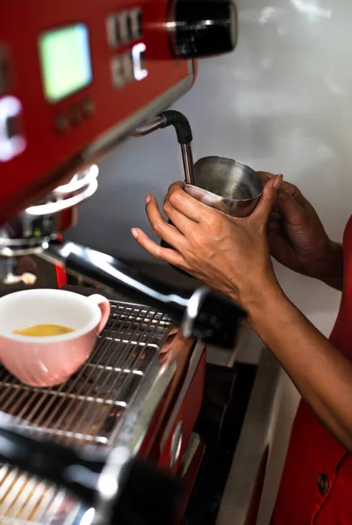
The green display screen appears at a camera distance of 67.2 centimeters.
